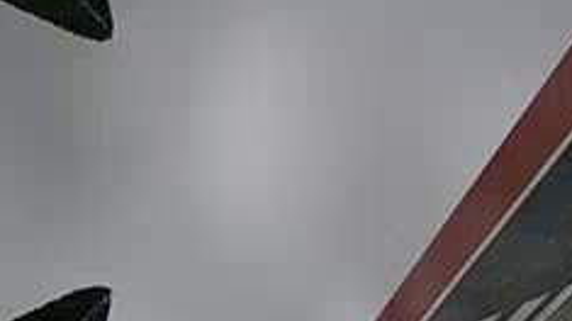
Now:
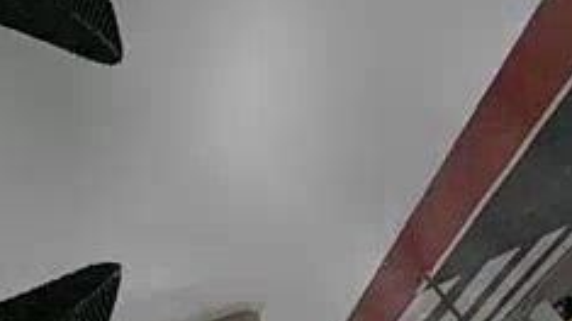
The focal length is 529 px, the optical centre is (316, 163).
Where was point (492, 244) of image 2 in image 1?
[474, 308]
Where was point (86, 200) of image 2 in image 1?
[75, 275]
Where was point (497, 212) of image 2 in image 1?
[480, 277]
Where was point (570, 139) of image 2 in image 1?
[555, 209]
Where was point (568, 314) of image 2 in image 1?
out of view
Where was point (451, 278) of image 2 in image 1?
out of view
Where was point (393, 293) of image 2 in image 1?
out of view
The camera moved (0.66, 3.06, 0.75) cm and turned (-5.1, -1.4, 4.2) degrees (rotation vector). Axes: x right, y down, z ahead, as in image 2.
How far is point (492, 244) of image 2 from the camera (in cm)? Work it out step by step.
In image 1: (474, 308)
Lens distortion: small
Without the rotation = (474, 308) rotated by (5.1, 1.4, -4.2) degrees = (493, 247)
Parallax in y = 247 - 244 = 3 px, too small to triangulate
Depth by eye ≈ 419.9 cm
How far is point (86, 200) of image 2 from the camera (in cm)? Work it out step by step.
In image 1: (75, 275)
Lens distortion: small
Without the rotation = (75, 275) rotated by (5.1, 1.4, -4.2) degrees = (101, 242)
Parallax in y = 242 - 200 = 42 px
Pixels from centre = 242 - 163 = 79 px
Depth = (focal length * move down - pixels from centre * move ahead) / parallax = (529 * 3.06 - 79 * 0.75) / 42 = (1618.74 - 59.25) / 42 = 1559.49 / 42 = 37.1 cm
